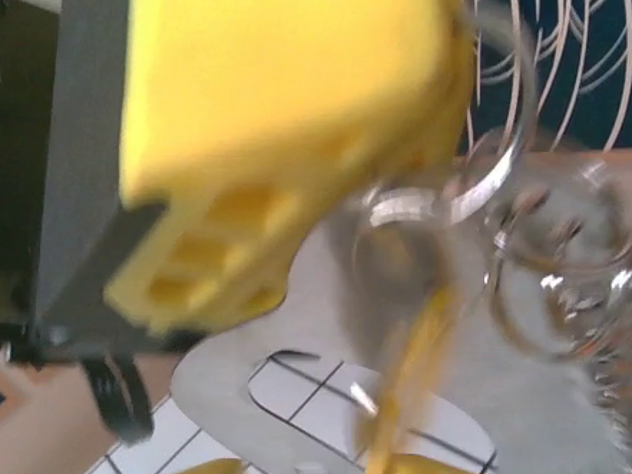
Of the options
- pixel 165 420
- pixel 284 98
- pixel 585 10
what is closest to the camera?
pixel 284 98

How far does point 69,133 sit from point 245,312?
0.127 feet

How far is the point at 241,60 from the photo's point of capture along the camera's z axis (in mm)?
64

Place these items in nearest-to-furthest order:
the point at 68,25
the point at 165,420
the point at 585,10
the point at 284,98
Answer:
the point at 284,98 < the point at 68,25 < the point at 585,10 < the point at 165,420

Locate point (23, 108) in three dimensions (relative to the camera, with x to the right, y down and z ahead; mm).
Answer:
(-56, -24, 108)

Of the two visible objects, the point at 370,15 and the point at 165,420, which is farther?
the point at 165,420

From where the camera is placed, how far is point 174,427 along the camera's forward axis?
2.028 ft

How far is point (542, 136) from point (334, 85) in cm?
45.8

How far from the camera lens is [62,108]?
3.34 inches

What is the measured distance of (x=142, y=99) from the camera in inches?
2.51

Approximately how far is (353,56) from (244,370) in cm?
7.5

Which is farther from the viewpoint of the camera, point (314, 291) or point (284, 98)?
point (314, 291)

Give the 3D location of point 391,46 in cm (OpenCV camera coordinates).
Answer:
(0.8, -2.0, 6.3)

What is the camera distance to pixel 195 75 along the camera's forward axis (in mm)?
64

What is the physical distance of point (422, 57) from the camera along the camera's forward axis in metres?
0.062

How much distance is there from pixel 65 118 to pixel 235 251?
1.27 inches

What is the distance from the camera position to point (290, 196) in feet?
0.232

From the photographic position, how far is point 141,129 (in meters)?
0.063

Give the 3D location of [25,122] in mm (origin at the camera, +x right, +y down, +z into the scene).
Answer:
(-56, -22, 108)

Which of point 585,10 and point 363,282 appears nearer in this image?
point 363,282

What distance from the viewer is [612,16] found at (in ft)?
1.245

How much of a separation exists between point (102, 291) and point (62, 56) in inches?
1.47

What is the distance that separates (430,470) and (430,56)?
5.7cm
